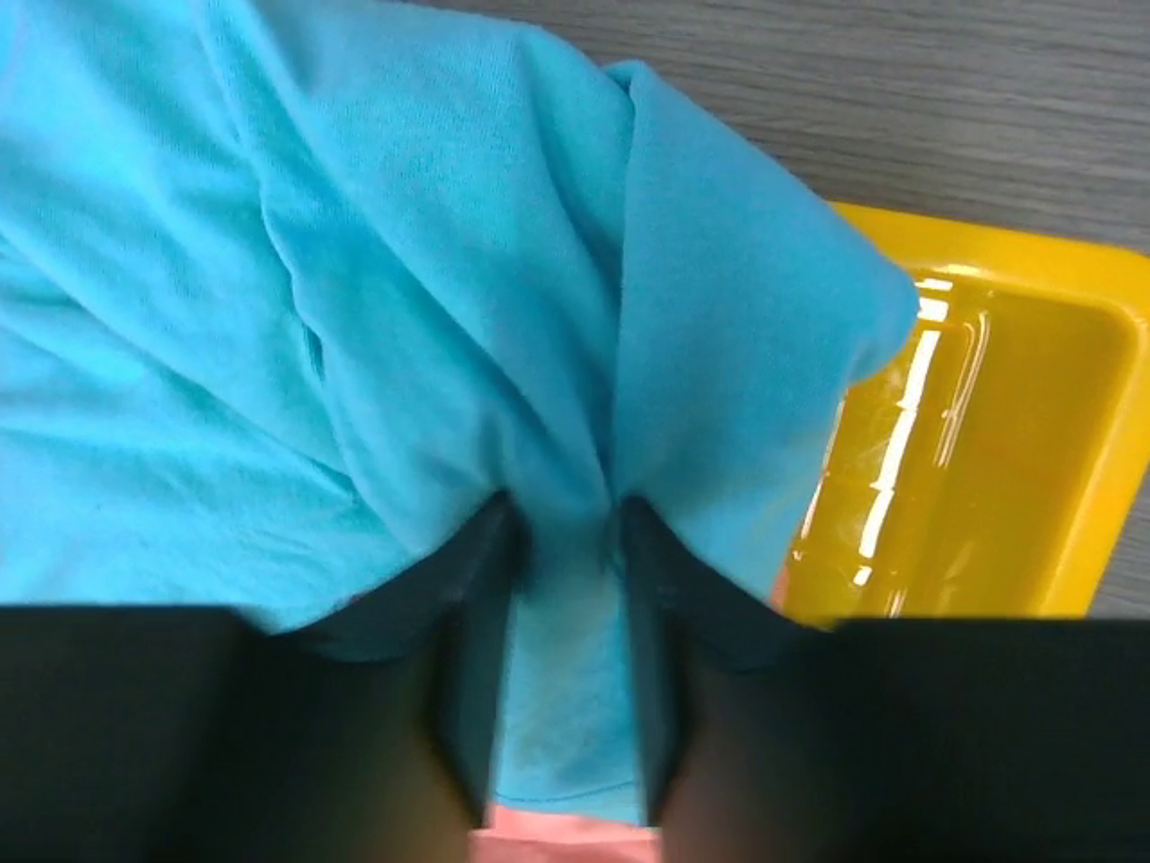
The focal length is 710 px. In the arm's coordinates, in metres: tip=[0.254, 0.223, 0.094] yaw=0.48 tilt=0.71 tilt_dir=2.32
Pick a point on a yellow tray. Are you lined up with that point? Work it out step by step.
Yellow tray: at (983, 471)
Spot straight below the gripper: (564, 515)
Offset right in the image ≈ 0.098 m
Offset up in the image ≈ 0.003 m
Image right, in the arm's axes = (cos(yaw), sin(yaw)) = (cos(0.48), sin(0.48)) = (0.887, 0.462)
Image up, in the arm's axes = (-sin(yaw), cos(yaw)) = (-0.462, 0.887)
Move = offset right · image right + offset up · image up = 0.098 · (0.887, 0.462) + 0.003 · (-0.462, 0.887) = (0.086, 0.048) m
Goal = tip + move = (0.254, 0.223) + (0.086, 0.048) = (0.340, 0.271) m
Distance to move = √(0.086² + 0.048²) = 0.098 m
Lined up (within 0.02 m)? 0.098 ≥ 0.02, so no
